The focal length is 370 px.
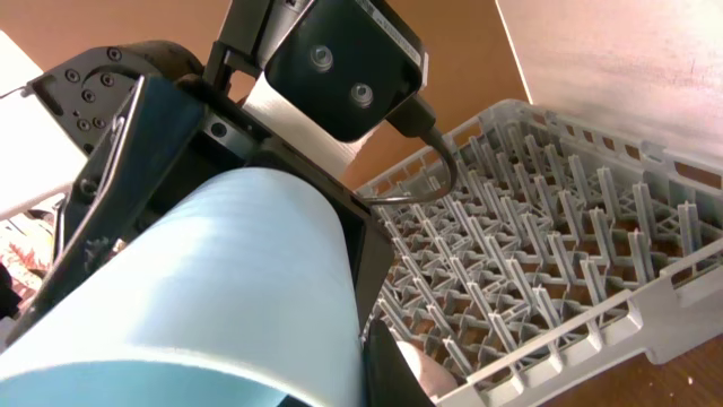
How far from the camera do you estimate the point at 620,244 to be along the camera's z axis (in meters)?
0.45

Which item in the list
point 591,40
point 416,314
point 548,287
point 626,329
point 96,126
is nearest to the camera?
point 96,126

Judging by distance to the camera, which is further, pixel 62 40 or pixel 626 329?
pixel 62 40

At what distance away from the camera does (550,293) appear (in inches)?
17.91

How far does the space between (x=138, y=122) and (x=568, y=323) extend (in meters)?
0.35

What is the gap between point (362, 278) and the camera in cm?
13.5

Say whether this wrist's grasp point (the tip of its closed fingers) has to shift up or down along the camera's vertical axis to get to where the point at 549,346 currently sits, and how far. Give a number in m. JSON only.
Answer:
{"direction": "down", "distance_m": 0.096}

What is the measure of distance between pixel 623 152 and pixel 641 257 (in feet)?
0.57

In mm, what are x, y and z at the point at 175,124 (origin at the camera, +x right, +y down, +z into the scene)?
(-55, -24, 111)

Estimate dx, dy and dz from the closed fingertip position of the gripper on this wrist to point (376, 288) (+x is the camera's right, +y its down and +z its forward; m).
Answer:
(0.007, -0.002, 0.044)

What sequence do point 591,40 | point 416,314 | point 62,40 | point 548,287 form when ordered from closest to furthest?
point 548,287 → point 416,314 → point 591,40 → point 62,40

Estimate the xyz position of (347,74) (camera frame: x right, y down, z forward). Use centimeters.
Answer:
(-0.4, -4.5, 12.7)

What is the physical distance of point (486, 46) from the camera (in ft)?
2.55

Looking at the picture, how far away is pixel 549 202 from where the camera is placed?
52.2 centimetres

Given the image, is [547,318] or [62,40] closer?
[547,318]

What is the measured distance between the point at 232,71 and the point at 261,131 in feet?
0.25

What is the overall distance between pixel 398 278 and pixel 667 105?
45.1cm

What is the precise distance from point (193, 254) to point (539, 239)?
0.50 meters

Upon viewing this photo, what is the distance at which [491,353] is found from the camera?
16.45 inches

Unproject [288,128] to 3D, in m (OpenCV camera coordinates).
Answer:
(-0.028, -0.030, 0.146)

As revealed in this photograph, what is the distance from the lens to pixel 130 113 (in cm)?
10.4

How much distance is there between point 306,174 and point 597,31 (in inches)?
23.62

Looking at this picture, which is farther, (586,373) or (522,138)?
(522,138)

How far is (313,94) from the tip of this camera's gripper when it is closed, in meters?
0.09

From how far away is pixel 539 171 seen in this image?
23.65 inches

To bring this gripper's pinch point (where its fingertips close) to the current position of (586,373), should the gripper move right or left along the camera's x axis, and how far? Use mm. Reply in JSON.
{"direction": "right", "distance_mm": 211}

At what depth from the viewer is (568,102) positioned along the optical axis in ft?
2.29
